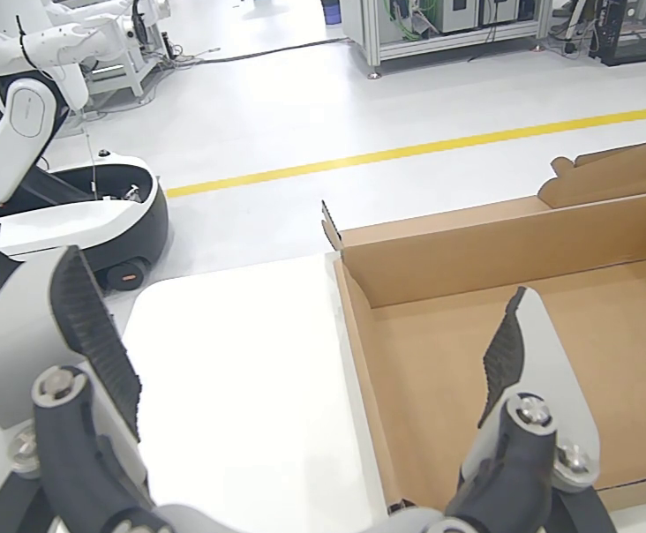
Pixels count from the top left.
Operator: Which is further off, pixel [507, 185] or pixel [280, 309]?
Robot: pixel [507, 185]
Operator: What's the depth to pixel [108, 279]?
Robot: about 1.48 m
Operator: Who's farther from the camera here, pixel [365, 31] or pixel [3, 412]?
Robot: pixel [365, 31]
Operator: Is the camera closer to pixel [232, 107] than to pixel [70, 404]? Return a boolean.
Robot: false
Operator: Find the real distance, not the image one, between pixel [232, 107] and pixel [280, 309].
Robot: about 2.64 m
